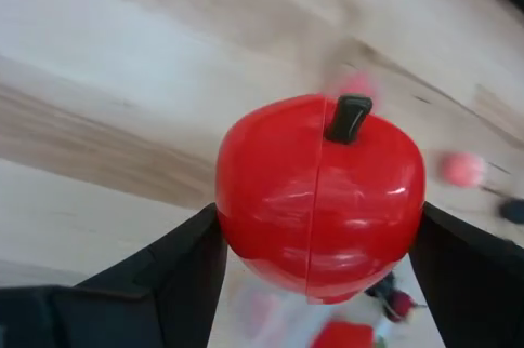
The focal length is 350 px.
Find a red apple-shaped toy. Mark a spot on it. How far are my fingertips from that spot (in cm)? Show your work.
Where the fingertips would meet: pixel (315, 217), depth ~ 11.0 cm
Red apple-shaped toy: pixel (321, 176), depth ~ 8.0 cm
Forward = object depth - fingertip depth = 8.0 - 11.0 = -3.0 cm
Right of the fingertips ~ -0.1 cm
Down from the fingertips ~ -1.4 cm
Total distance = sqrt(forward**2 + right**2 + down**2) = sqrt((-3.0)**2 + (-0.1)**2 + (-1.4)**2) = 3.3 cm
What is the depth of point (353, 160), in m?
0.08
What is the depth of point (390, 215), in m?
0.08
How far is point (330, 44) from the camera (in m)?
0.21
